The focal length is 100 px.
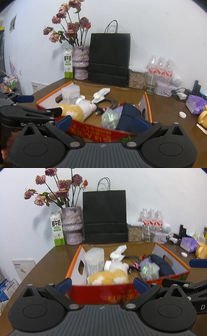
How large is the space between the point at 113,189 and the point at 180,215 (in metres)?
0.621

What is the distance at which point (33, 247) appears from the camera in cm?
71.7

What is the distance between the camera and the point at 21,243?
698 millimetres

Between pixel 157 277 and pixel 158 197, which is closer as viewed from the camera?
pixel 157 277

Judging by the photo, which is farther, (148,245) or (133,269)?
(148,245)

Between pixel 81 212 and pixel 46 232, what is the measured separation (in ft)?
1.097

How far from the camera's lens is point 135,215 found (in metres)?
0.622

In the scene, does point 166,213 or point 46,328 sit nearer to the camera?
point 46,328

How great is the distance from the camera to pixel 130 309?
56 millimetres

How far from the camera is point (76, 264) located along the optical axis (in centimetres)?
27.0

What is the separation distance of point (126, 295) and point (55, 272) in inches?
10.85

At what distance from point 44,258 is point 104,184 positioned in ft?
1.946

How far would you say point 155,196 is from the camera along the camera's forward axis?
1.792 feet

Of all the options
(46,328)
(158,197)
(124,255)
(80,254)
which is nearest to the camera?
(46,328)

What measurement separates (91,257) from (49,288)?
19.2 cm

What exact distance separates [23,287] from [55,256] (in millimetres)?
250

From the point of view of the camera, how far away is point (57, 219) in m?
0.539

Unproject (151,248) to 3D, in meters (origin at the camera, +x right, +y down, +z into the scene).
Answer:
(0.222, -0.026, 0.395)

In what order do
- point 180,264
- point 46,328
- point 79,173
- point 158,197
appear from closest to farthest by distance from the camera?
point 46,328
point 180,264
point 79,173
point 158,197

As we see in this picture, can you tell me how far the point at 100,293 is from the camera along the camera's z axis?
18.6 centimetres

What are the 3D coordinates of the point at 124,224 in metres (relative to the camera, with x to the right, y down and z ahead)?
(0.125, -0.176, 0.541)

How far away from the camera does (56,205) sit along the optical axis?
0.582m

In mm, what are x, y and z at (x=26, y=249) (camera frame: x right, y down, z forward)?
(-732, -50, 724)
